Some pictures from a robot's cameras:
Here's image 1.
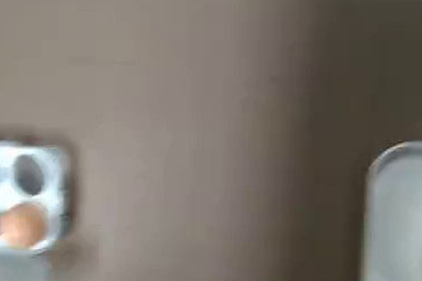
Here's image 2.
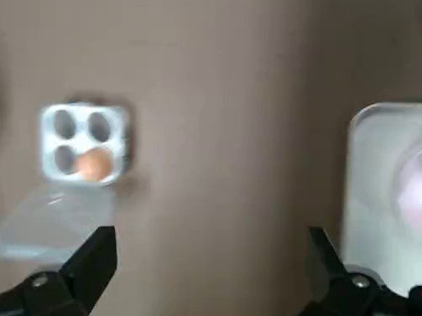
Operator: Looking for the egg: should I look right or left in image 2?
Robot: left
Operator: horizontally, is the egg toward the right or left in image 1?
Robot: left
